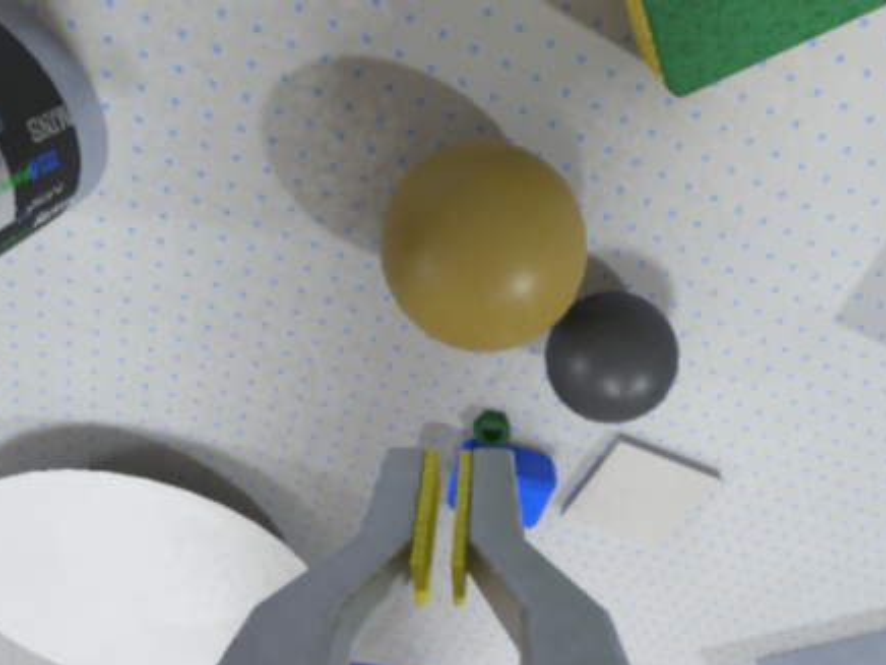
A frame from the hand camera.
**Question:** How much do the fingers need to go left or right to get in line with the ball @ [612, 356]?
**Answer:** 0.040 metres to the right

**Question:** Tell me the sideways distance I'd have to cover to line up with the plate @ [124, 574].
**Answer:** 0.174 metres to the left

**Question:** lateral offset of the tile @ [639, 491] from the end effector's fingertips.
**Answer:** 0.064 metres to the right

**Question:** What's the remaining forward stroke to the ball @ [612, 356]?
**Answer:** about 0.069 metres

**Question:** By how much should the gripper move forward to bring its tips level with the plate?
**Answer:** about 0.099 metres

**Question:** Question for the scene: gripper goes 0.05 metres ahead in its facing direction — is the nut still beyond it? True or false?
**Answer:** true

**Question:** What's the approach-axis offset to the tile @ [639, 491] from the fingertips?
**Answer:** about 0.098 metres

**Question:** What lateral offset do the fingertips have to make up to be aligned with the ball @ [482, 245]?
**Answer:** 0.004 metres to the right

